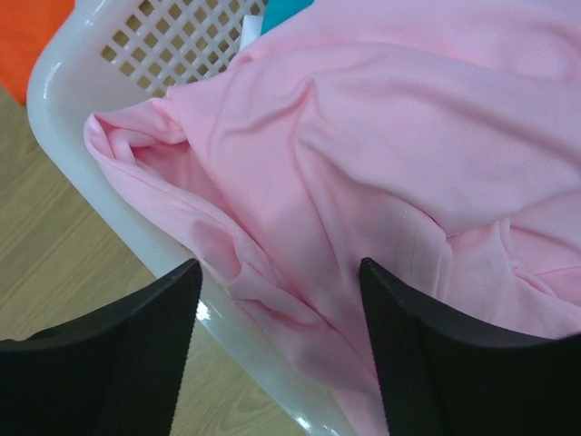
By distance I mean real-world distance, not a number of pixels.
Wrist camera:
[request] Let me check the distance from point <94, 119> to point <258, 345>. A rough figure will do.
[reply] 0.13 m
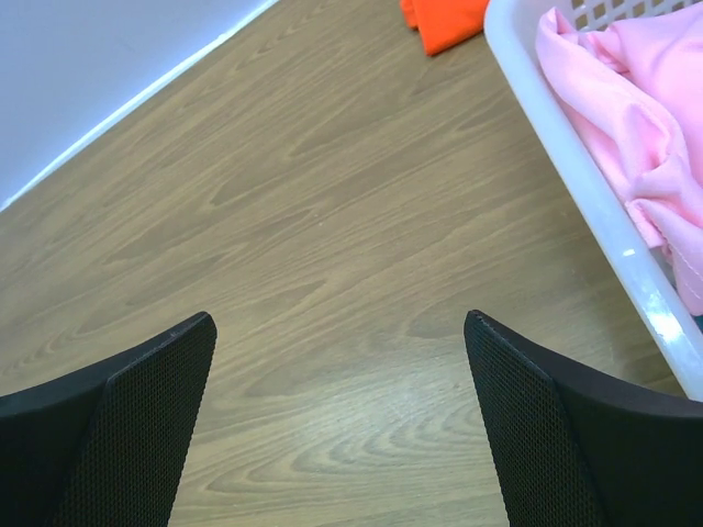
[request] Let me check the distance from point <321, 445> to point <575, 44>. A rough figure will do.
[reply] 0.30 m
